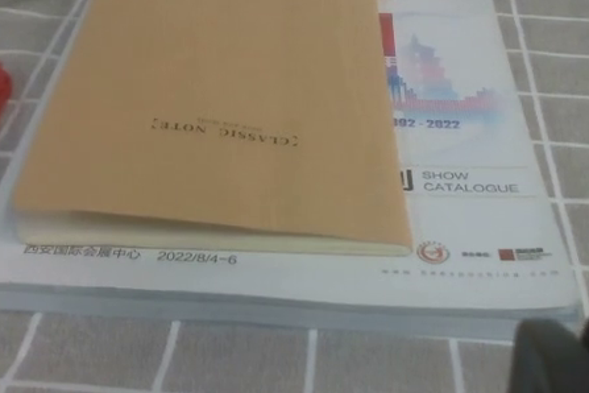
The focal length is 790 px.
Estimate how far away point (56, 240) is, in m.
0.284
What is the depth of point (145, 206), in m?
0.280
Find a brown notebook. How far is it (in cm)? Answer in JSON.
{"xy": [218, 114], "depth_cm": 32.3}
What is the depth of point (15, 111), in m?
0.367
